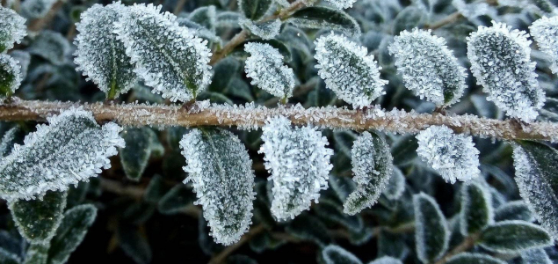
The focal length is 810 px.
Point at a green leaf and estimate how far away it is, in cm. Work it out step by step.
Location: (368, 172)
Edges: (359, 211), (377, 135)
Size in the image = √((377 − 359)² + (211 − 135)²) = 78 px
True size ≈ 1.8 cm
Depth = focal length × true size ÷ size in the image = 810 × 1.8 ÷ 78 = 18.7 cm
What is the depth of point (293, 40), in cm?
22.6
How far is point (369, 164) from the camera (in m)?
0.185
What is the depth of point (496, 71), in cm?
18.4
